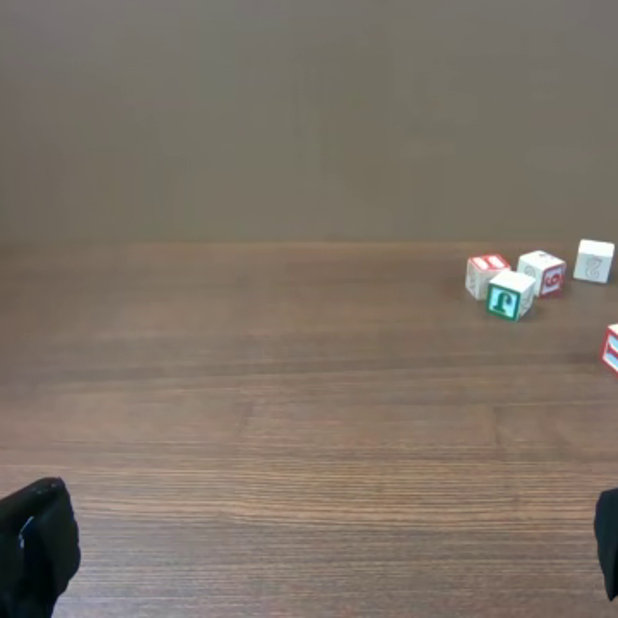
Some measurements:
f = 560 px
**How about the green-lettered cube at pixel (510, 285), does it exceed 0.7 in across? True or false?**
true

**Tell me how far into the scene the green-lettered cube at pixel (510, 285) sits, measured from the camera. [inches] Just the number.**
18.1

